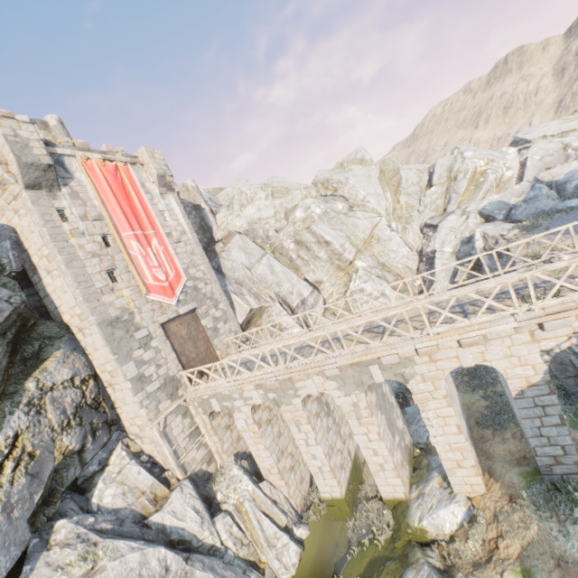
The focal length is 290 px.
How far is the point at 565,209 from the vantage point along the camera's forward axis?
59.3 feet

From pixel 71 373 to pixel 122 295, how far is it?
405 cm

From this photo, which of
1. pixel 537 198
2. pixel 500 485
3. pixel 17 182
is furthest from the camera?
pixel 537 198

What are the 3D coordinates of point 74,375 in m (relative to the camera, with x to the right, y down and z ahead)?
(-9.68, 3.89, 13.04)

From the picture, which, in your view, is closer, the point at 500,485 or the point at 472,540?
the point at 472,540

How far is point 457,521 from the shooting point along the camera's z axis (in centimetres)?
1077

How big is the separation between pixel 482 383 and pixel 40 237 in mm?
23756

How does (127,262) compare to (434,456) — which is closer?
(434,456)

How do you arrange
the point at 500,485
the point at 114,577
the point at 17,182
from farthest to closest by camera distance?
1. the point at 17,182
2. the point at 500,485
3. the point at 114,577

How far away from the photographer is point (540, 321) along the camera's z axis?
8.48m

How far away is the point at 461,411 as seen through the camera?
498 inches

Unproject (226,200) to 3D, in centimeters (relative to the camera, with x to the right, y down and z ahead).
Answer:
(-657, -922, 3027)

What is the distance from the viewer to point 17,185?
12.4 meters

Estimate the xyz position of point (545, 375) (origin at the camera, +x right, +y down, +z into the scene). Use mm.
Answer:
(8043, 2709, 9078)

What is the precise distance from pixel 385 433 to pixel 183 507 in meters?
9.35

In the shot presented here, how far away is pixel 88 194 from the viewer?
48.9 ft

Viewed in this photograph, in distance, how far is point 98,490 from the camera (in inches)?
476

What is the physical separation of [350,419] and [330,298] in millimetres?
15259

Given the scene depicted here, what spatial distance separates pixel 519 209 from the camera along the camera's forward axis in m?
21.0

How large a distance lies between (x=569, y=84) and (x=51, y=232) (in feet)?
345

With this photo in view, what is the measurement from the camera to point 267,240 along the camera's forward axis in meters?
28.4

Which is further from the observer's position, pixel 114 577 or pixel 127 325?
pixel 127 325

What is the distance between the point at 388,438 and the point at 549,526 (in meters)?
5.30
